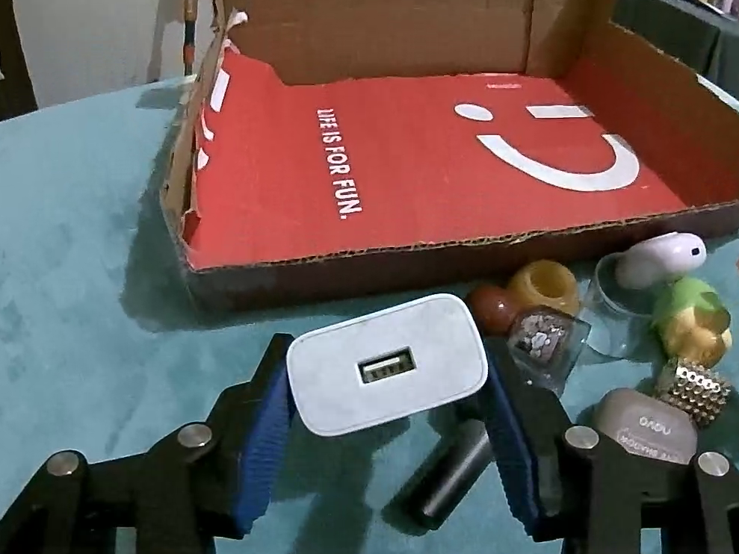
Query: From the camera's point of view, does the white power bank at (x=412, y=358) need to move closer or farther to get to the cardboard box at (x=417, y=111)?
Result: farther
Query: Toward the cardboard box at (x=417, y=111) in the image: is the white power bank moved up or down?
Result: up
